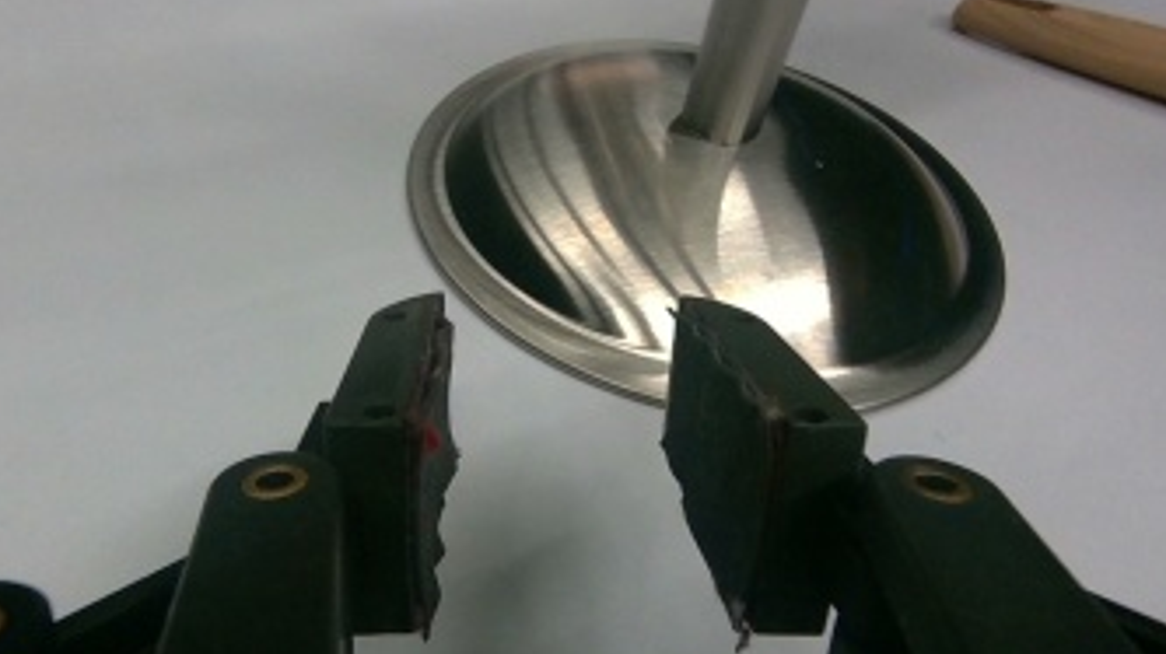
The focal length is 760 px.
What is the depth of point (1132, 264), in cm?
18.7
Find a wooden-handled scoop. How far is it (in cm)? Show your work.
Pixel: (1143, 57)
Edge pixels: (1090, 74), (1109, 14)
Apparent span = sqrt((1109 - 1090)^2 + (74 - 14)^2) = 63 px
Real span: about 1.9 cm
Distance from the camera = focal length * real span / apparent span = 760 * 1.9 / 63 = 22.9 cm
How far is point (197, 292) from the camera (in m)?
0.162
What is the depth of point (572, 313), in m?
0.159
